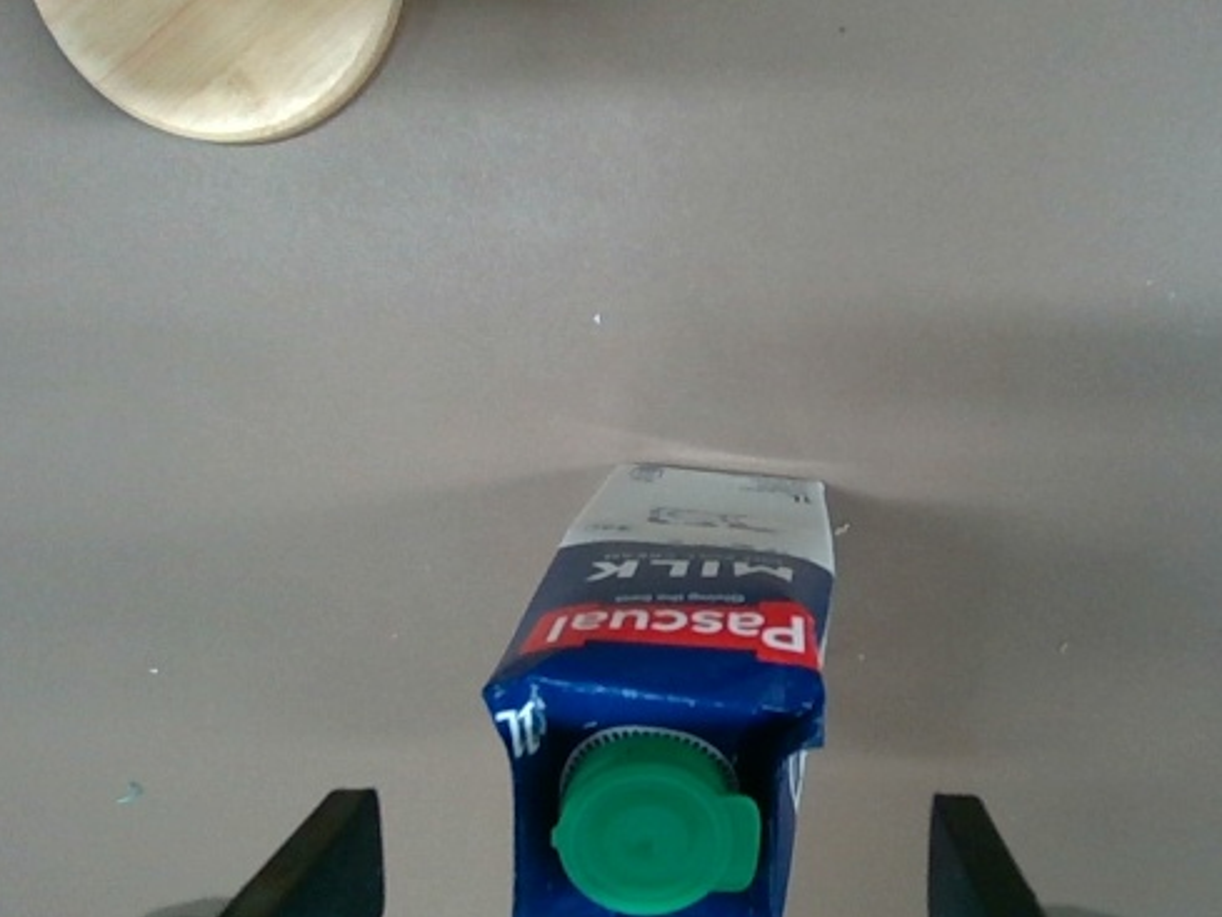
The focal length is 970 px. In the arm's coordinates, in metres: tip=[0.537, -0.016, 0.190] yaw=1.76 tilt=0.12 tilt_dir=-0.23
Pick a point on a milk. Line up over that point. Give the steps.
Milk: pixel (655, 803)
Where the gripper would land: (655, 848)
Gap right in the image ≈ 0.001 m
Gap up in the image ≈ 0.008 m
Image right, in the arm's axes = (cos(yaw), sin(yaw)) = (cos(1.76), sin(1.76)) = (-0.188, 0.982)
Image up, in the arm's axes = (-sin(yaw), cos(yaw)) = (-0.982, -0.188)
Move = gap right × image right + gap up × image up = 0.001 × (-0.188, 0.982) + 0.008 × (-0.982, -0.188) = (-0.008, -0.001) m
Goal = tip + move = (0.537, -0.016) + (-0.008, -0.001) = (0.529, -0.017) m
Length of the move = √((-0.008)² + (-0.001)²) = 0.008 m
Already lined up (within 0.02 m)? 0.008 < 0.02, so yes
